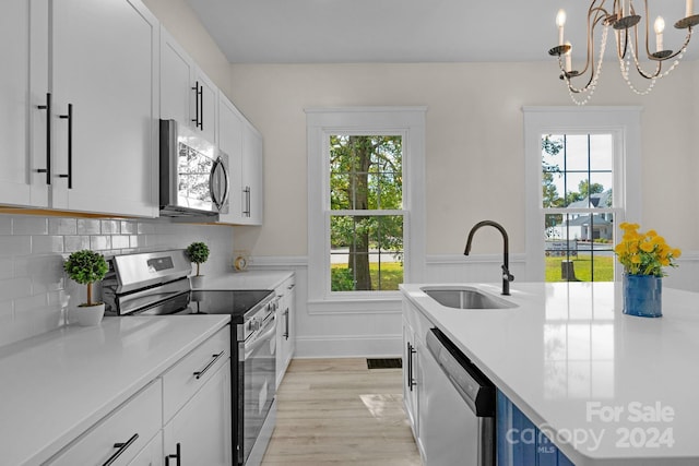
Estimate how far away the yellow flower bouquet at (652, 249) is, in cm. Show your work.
Edges: (614, 251), (681, 251)
Real size ≈ 24.6 cm
Size in pixels = 681 - 614 = 67 px
Focal length ≈ 410 px
Distance = focal length · real size / size in pixels = 410 · 24.6 / 67 = 150.5 cm
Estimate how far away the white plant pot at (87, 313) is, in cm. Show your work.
Edges: (69, 313), (104, 313)
Real size ≈ 13.5 cm
Size in pixels = 104 - 69 = 35 px
Distance = focal length · real size / size in pixels = 410 · 13.5 / 35 = 158.1 cm
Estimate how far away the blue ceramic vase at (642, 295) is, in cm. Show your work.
Edges: (642, 275), (642, 317)
Real size ≈ 15.8 cm
Size in pixels = 317 - 275 = 42 px
Distance = focal length · real size / size in pixels = 410 · 15.8 / 42 = 154.2 cm
